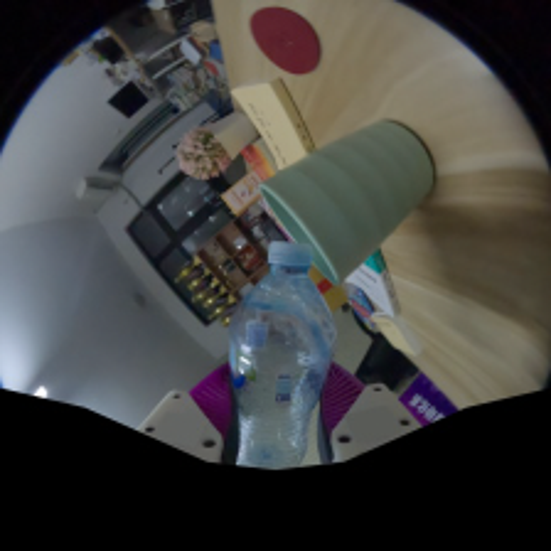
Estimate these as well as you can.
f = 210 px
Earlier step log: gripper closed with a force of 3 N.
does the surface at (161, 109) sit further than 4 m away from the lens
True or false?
false
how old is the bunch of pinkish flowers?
can't tell from the photo
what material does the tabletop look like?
wood
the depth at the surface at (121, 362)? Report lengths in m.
1.85 m
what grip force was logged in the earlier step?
3 N
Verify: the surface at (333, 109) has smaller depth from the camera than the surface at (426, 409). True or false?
true
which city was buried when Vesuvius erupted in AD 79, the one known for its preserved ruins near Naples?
Pompeii was buried by the eruption of Vesuvius.
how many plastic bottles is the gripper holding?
The gripper is holding one plastic bottle.
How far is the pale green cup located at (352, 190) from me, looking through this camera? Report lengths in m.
0.10 m
